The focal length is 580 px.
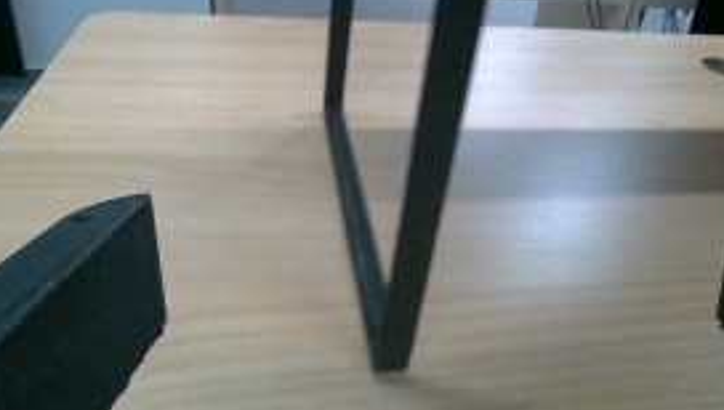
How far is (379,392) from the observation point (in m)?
0.199

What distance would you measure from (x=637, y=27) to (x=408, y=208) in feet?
5.949

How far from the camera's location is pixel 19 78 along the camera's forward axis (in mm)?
1482

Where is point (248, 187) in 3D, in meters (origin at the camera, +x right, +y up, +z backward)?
(-0.056, 0.009, -0.289)

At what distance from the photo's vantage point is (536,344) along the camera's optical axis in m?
0.222

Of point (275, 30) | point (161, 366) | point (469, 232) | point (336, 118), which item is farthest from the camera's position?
point (275, 30)

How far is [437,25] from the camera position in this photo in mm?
134

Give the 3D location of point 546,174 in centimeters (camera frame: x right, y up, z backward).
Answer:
(10.5, 1.8, -32.4)

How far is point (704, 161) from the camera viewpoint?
352 millimetres

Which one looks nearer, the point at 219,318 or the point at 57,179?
the point at 219,318

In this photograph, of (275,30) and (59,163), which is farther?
(275,30)

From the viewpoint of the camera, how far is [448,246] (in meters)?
0.265

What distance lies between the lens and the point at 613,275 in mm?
258

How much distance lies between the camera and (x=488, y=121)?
371 millimetres

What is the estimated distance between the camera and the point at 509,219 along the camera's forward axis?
28.5 cm

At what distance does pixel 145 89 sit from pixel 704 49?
0.499m

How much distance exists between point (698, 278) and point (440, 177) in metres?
0.174

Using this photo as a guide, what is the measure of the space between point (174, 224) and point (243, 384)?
93mm

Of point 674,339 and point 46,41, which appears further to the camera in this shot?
point 46,41

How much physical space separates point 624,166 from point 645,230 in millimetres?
62

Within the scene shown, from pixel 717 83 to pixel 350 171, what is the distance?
35.1 cm

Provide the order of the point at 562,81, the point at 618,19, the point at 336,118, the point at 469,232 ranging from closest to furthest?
the point at 469,232
the point at 336,118
the point at 562,81
the point at 618,19

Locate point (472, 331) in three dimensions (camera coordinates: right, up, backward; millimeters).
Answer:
(43, -49, -224)
